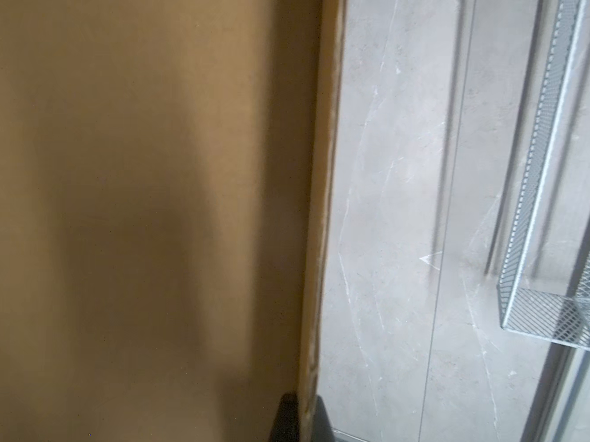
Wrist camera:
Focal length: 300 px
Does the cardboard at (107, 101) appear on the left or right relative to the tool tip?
Left.
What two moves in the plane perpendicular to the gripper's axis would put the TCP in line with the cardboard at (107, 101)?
0.059 m left, 0.082 m up.
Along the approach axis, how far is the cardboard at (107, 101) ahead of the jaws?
Roughly 0.031 m.
